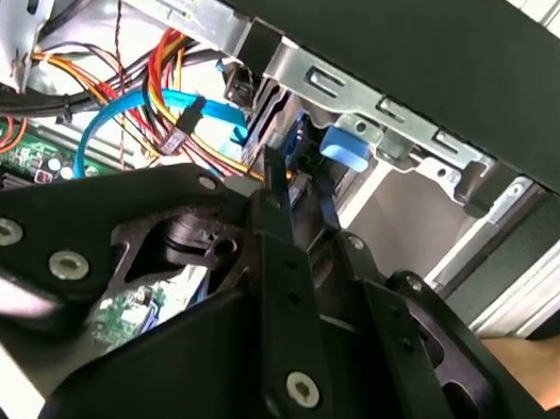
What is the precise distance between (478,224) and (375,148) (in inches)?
1.92

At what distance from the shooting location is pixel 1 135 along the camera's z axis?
284 millimetres

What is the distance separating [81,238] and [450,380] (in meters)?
0.088

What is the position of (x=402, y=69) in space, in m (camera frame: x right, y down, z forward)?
(0.035, -0.040, 0.122)

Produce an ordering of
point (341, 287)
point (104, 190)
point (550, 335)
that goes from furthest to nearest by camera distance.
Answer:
point (550, 335) > point (341, 287) > point (104, 190)

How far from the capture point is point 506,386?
9.2cm

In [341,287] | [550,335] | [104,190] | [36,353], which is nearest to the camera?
[36,353]

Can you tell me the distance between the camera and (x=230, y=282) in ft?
0.334

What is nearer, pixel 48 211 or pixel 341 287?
pixel 48 211

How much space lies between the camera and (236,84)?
0.843 ft

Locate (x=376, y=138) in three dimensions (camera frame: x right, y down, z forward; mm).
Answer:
(33, -25, 147)

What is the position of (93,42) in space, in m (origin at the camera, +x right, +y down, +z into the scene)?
(-0.118, -0.106, 0.259)

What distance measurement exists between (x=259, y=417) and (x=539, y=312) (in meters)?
0.459

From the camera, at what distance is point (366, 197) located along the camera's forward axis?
165 millimetres

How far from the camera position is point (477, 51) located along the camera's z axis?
120 millimetres

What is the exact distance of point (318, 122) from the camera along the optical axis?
0.478ft

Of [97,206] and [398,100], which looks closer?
[97,206]

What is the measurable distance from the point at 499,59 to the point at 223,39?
79 mm

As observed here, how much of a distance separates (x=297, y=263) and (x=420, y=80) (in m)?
0.069

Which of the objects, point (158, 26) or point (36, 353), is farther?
point (158, 26)

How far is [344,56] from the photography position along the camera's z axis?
0.119 meters

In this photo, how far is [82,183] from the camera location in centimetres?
8.5

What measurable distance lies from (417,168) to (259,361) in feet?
0.360
